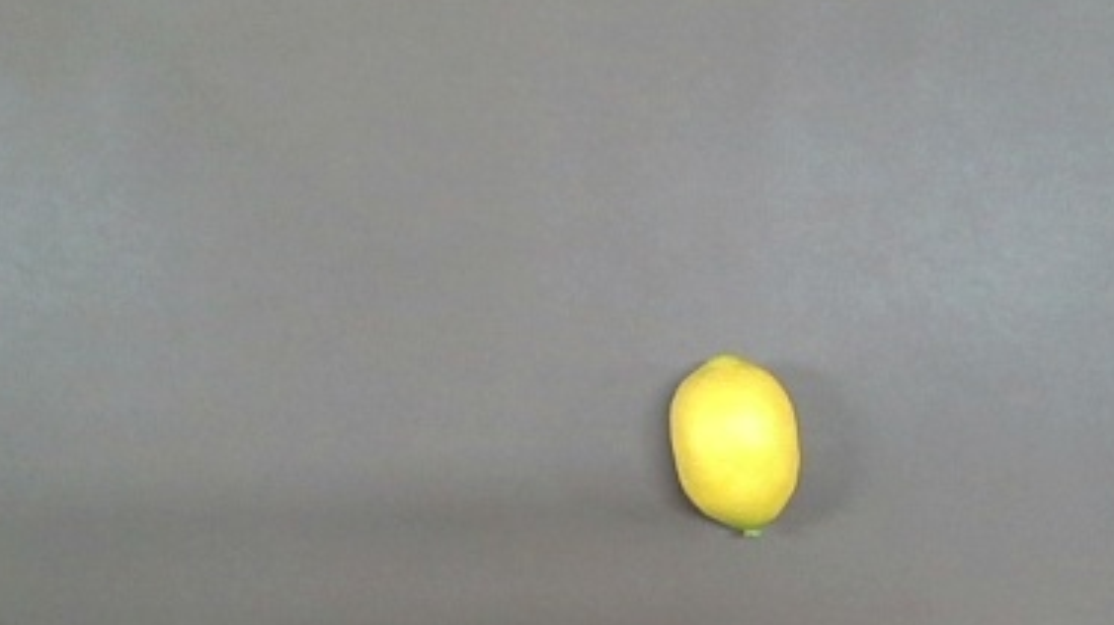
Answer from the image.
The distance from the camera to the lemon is 21.7 inches.
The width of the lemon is 2.4 inches.
